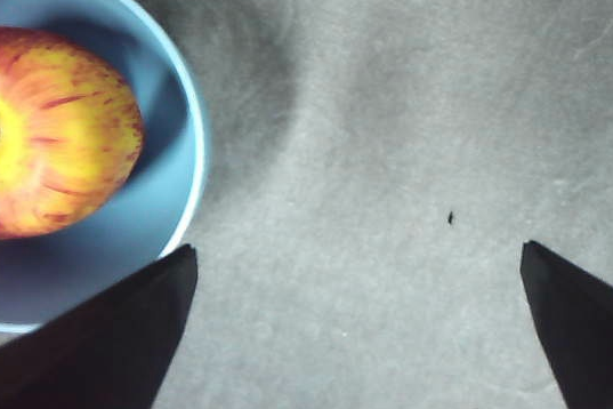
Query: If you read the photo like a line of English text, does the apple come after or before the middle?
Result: before
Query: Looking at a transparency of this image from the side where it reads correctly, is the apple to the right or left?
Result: left
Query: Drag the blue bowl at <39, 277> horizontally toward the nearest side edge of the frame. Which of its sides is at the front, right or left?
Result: left
